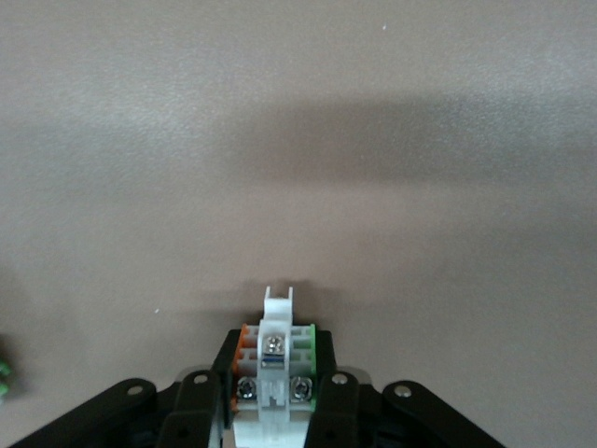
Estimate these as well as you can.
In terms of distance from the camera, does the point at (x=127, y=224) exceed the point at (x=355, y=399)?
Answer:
yes
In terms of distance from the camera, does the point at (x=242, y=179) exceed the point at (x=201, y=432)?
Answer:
yes
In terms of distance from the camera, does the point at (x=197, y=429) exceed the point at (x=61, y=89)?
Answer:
no
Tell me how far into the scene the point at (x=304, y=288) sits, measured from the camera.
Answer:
15.7 cm
